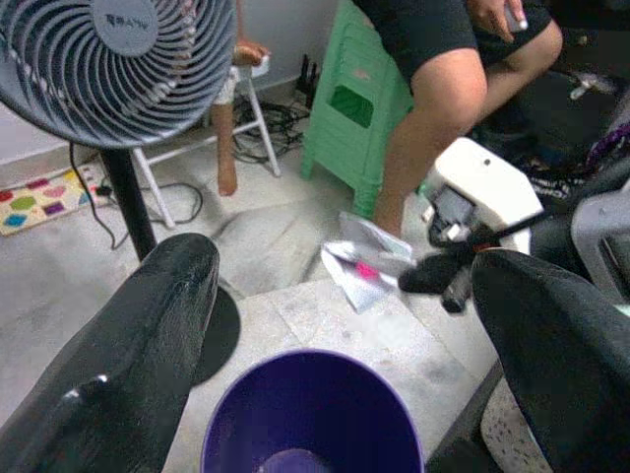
Compute the depth of the surface at x=405, y=37 in camera coordinates. Answer in centimetres. Answer in a sentence.
The surface at x=405, y=37 sits 78.9 cm from the camera.
I want to know how far the surface at x=475, y=441 is from the camera. Answer in centimetres. Answer in a sentence.
The camera sees the surface at x=475, y=441 at a depth of 63.7 cm.
Who's closer to the camera, the surface at x=436, y=278 or the surface at x=606, y=337? Answer in a sentence.
When the surface at x=436, y=278 and the surface at x=606, y=337 are compared by distance to the camera, the closer is the surface at x=606, y=337.
Find the distance between the surface at x=405, y=37 and the surface at x=436, y=278. Answer in centimetres. Answer in a sentence.
A string stretched from the surface at x=405, y=37 to the surface at x=436, y=278 would measure 68.7 cm.
